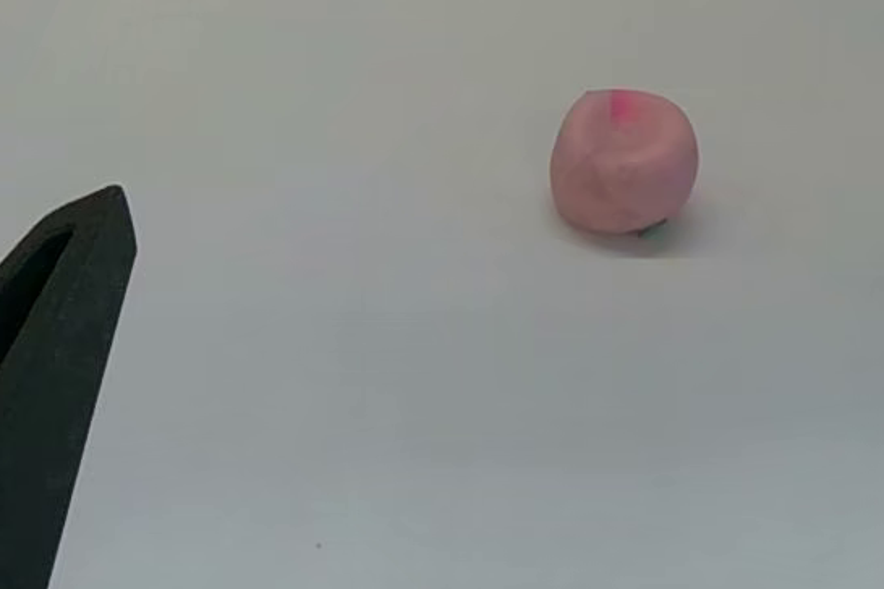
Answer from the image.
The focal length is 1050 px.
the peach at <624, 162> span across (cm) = 5.7
